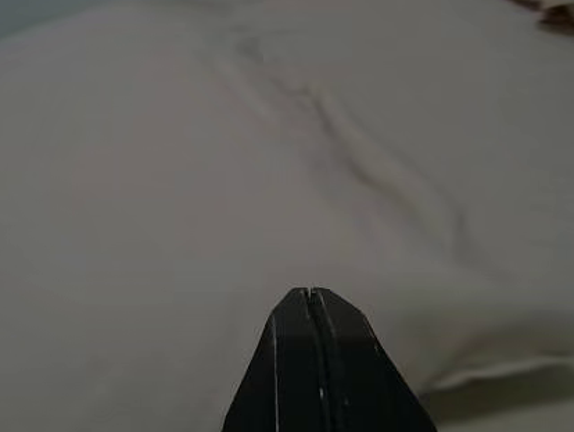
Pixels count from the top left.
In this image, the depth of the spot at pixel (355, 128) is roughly 0.447 meters.
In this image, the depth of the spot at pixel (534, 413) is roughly 0.235 meters.
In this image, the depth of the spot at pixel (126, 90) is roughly 0.290 meters.
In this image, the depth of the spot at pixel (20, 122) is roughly 0.276 meters.
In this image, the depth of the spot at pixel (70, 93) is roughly 0.294 meters.
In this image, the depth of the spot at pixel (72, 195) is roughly 0.220 meters.
